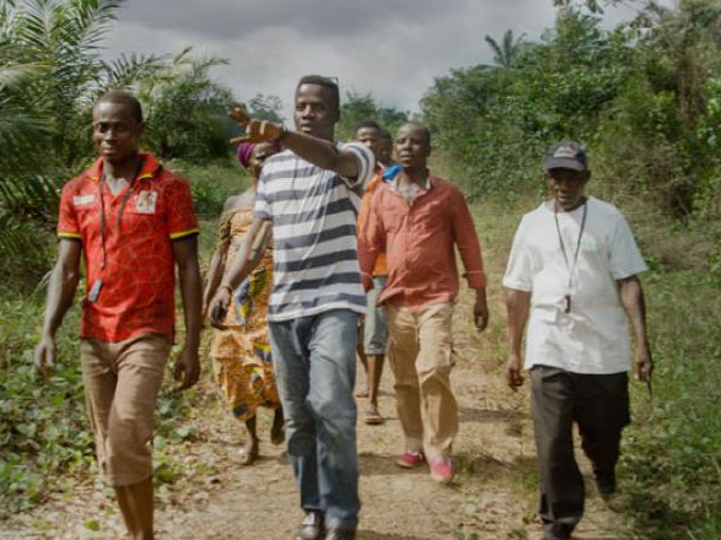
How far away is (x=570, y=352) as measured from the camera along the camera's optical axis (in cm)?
399

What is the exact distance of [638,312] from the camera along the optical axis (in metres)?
3.96

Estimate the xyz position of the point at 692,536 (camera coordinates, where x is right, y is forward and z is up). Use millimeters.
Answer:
(1464, 3761, -1180)

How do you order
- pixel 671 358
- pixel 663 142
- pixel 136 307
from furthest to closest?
pixel 663 142 → pixel 671 358 → pixel 136 307

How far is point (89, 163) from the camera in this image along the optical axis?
33.1 ft

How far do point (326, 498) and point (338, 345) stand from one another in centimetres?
68

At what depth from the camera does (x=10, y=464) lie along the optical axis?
4.58m

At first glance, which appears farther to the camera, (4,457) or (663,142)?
(663,142)

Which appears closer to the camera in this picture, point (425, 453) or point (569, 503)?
point (569, 503)

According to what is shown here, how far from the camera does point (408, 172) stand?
5.22 metres

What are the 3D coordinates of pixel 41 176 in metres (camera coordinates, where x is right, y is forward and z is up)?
(-3.07, 8.09, 0.90)

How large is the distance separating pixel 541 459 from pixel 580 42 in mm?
16864

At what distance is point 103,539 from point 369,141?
3.70m

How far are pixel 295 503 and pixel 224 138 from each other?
6.66 ft

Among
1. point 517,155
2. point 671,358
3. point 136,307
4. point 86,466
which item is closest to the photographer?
point 136,307

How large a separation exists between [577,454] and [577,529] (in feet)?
3.71

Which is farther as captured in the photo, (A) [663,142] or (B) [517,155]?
(B) [517,155]

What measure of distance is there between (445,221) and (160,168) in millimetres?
2078

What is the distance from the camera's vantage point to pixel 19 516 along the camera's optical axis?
14.0 ft

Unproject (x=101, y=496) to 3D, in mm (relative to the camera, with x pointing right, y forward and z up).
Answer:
(-1422, 4623, -1243)

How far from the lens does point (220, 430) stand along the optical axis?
19.6 feet

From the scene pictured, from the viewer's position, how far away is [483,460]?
5258 mm

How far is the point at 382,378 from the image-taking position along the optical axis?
7641 mm
